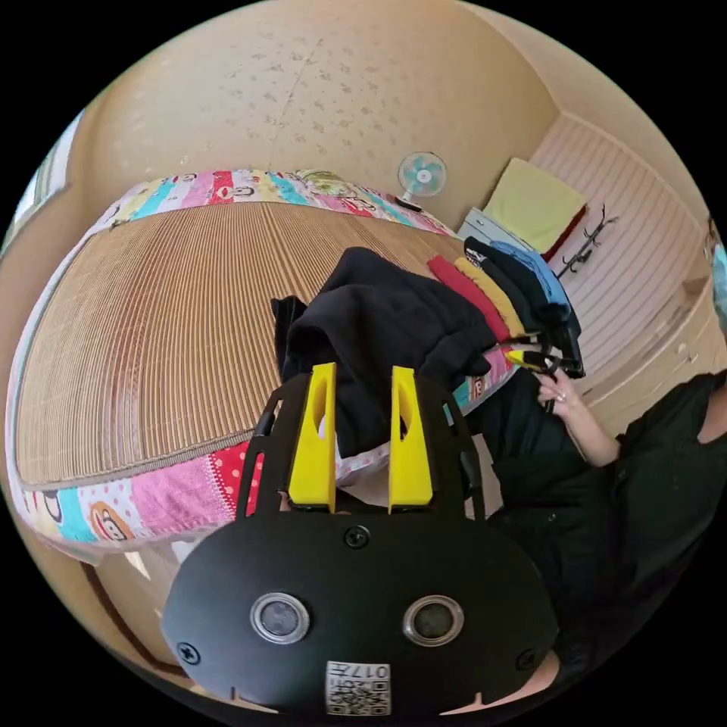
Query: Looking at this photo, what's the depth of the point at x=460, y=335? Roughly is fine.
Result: 17 in
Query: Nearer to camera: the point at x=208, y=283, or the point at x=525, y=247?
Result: the point at x=208, y=283
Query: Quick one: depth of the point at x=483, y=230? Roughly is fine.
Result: 79 in
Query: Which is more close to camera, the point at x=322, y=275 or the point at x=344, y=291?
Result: the point at x=344, y=291
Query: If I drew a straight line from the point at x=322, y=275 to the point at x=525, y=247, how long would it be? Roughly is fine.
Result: 96 in
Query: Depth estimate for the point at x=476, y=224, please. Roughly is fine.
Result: 81 in
